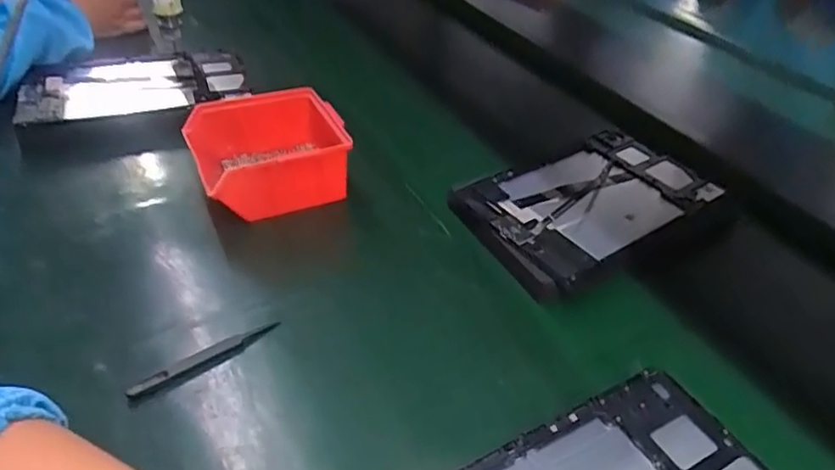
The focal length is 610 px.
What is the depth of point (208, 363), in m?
0.422
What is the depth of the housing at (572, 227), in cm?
59.6
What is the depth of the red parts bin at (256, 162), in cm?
58.3
